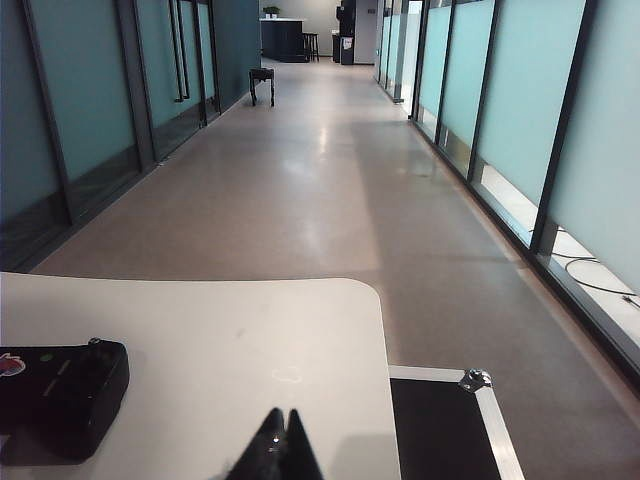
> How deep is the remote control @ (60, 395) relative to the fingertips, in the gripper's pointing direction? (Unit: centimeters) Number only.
18.2
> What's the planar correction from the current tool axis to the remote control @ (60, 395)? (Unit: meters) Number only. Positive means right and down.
[-0.210, 0.220]
